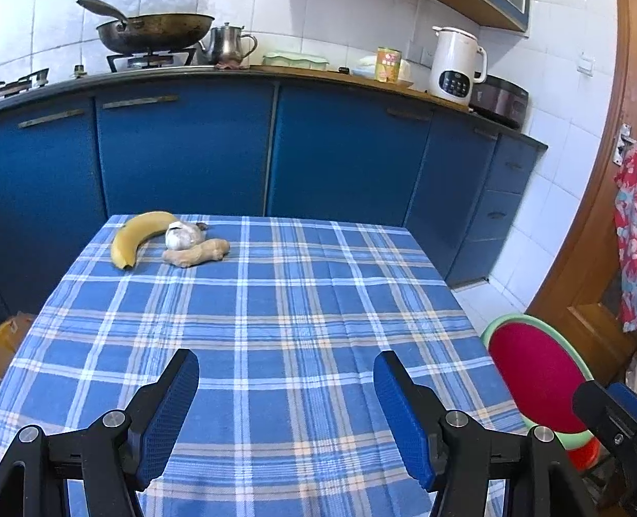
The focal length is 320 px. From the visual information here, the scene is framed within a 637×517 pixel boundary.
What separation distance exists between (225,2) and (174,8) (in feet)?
0.579

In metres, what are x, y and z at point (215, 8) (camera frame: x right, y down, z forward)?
(-0.324, -0.864, 0.796)

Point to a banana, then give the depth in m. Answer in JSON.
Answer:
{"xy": [136, 233], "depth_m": 0.402}

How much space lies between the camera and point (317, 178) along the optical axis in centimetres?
77.3

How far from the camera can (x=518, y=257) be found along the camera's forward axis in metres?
1.363

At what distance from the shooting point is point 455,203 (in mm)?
1070

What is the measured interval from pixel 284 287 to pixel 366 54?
117.2cm

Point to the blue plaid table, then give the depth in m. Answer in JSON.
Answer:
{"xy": [275, 310], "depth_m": 0.357}

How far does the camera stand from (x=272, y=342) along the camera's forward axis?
31.8 centimetres

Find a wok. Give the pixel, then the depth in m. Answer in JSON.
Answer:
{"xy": [152, 30], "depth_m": 0.521}

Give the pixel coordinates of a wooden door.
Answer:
[628, 82]

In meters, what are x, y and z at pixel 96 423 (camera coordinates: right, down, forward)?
(-0.058, 0.044, 0.060)

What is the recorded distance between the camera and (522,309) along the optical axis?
53.34 inches

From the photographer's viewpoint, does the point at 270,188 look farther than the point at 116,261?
Yes

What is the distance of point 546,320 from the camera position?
3.955 ft

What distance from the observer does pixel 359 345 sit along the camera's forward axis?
33.2 centimetres

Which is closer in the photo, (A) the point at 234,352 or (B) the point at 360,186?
(A) the point at 234,352

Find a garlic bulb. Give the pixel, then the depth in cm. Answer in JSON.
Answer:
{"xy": [181, 235], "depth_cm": 40.6}

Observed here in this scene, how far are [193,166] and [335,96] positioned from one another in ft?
1.175

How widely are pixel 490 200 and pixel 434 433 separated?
4.340ft

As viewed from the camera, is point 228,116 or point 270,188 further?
point 270,188

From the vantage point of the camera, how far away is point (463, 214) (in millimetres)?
1131
